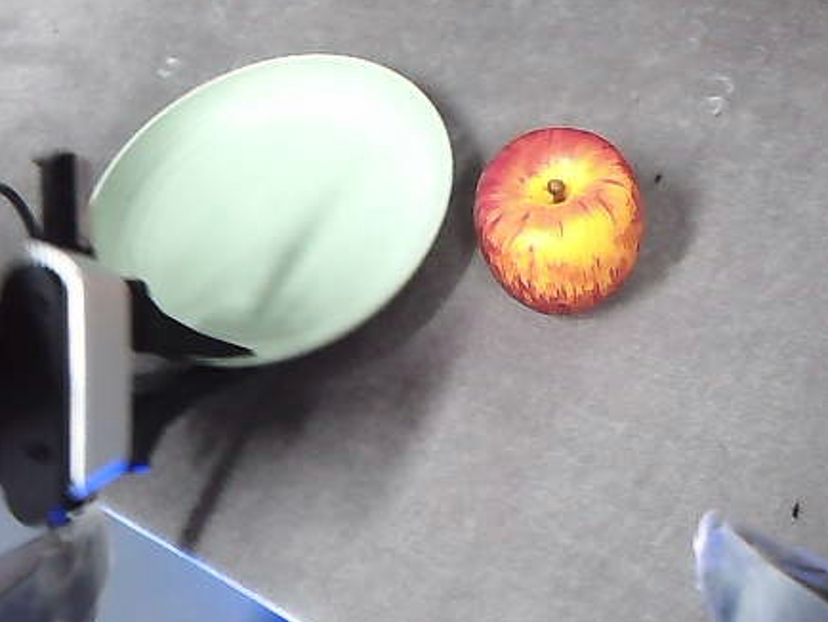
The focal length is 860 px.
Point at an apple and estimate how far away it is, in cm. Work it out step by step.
Position in the image: (558, 216)
Endpoints: (558, 126), (558, 313)
Apparent size = 313 - 126 = 187 px
True size ≈ 7.7 cm
Depth = focal length × true size / apparent size = 860 × 7.7 / 187 = 35.4 cm
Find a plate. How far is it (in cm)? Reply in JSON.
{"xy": [287, 193], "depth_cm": 47.1}
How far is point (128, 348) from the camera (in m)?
0.282
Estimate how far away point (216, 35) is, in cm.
54.4
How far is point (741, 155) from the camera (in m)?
0.396
